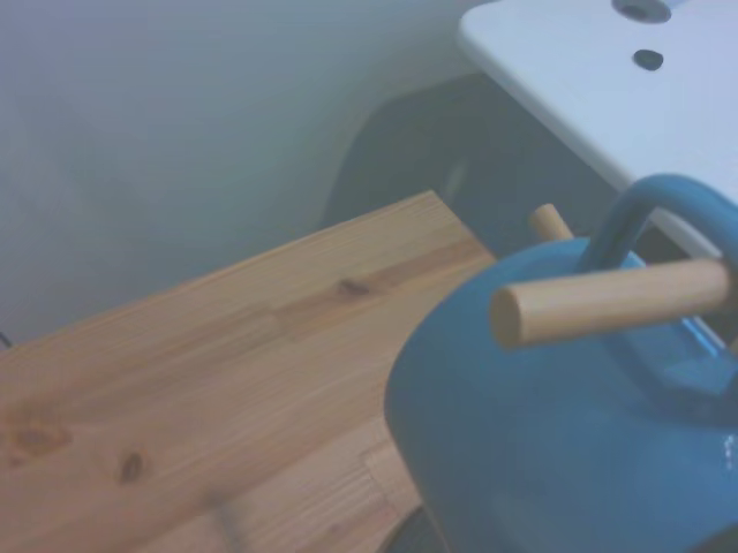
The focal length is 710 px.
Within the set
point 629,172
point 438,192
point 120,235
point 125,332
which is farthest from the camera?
point 438,192

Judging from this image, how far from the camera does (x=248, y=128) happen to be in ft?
2.778

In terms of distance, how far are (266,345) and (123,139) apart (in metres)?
0.390

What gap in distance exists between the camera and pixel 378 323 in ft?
1.673

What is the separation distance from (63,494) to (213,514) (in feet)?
0.284

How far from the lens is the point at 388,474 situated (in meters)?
0.435

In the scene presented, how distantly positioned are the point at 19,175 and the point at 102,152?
85 millimetres

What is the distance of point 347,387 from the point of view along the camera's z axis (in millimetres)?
473

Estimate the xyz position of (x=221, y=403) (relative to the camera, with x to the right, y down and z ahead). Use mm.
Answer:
(-93, 80, 457)

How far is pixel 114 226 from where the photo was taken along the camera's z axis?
841 millimetres

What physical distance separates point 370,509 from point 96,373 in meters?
0.198

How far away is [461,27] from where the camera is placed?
30.23 inches

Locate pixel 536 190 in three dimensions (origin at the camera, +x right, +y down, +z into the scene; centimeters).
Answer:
(31.1, -16.4, 130.3)

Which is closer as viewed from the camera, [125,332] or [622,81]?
[125,332]

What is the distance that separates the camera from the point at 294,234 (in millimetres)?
1029

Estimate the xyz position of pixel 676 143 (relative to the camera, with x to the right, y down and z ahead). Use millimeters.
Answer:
(287, -127, 665)

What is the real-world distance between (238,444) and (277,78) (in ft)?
1.660

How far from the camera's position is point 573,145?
675 millimetres

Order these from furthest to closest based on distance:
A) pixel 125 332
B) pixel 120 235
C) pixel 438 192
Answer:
pixel 438 192 > pixel 120 235 > pixel 125 332

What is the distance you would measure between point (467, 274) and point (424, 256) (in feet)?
0.120

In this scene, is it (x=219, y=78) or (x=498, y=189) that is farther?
(x=498, y=189)

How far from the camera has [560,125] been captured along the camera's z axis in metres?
0.678
